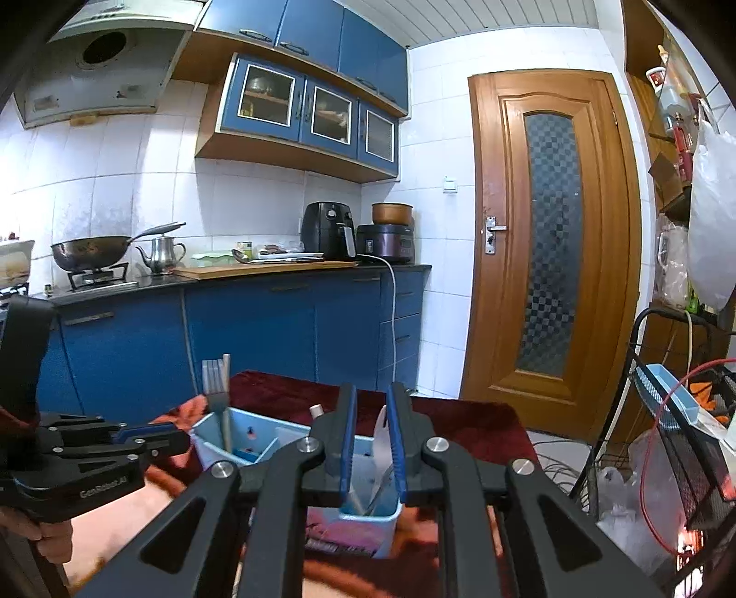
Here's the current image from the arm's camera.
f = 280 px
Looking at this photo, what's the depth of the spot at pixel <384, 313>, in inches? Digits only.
52.1

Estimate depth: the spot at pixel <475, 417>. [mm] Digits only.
429

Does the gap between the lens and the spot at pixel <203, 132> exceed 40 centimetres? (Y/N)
Y

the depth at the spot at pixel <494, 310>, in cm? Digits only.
125.4

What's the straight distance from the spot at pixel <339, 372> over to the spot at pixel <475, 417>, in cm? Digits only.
80.0

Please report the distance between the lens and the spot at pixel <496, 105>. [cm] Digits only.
100.1

